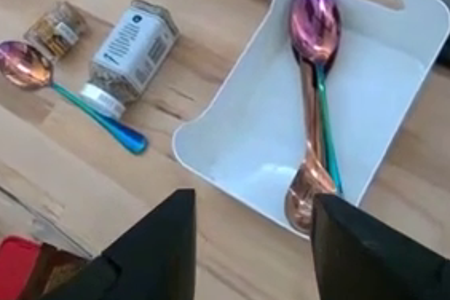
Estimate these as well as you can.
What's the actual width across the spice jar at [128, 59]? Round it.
About 5 cm.
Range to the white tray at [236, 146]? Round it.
About 45 cm.
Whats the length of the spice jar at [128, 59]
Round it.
About 11 cm.
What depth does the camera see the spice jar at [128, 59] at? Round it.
About 47 cm.
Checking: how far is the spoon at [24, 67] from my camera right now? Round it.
About 52 cm.
